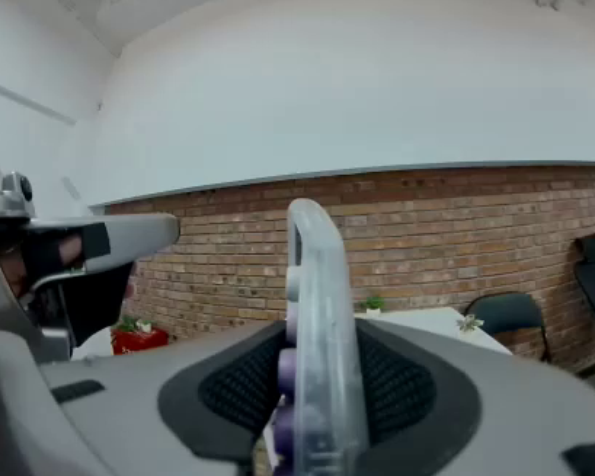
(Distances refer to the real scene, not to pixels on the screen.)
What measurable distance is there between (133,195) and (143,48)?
53.21 inches

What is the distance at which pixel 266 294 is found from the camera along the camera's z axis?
1145 mm

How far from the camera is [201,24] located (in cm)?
111.4

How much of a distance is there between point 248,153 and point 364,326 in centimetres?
106.3

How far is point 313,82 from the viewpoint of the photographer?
0.931m

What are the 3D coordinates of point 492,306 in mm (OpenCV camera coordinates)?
(892, 347, 788)

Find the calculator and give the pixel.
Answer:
(317, 352)

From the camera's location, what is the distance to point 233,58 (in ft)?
3.439

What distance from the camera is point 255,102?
3.314 feet

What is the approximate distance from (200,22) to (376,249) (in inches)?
77.67

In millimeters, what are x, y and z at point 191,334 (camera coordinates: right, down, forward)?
(-667, 608, 1290)

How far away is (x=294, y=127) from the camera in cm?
95.7

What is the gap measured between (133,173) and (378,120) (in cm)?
150.7

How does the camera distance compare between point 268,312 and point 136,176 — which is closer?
point 268,312

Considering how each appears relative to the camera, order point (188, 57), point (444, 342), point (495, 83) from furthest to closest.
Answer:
point (188, 57), point (495, 83), point (444, 342)

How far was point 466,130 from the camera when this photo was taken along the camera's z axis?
742 mm

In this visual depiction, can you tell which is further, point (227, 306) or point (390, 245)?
point (227, 306)

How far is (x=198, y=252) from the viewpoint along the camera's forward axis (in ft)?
4.159
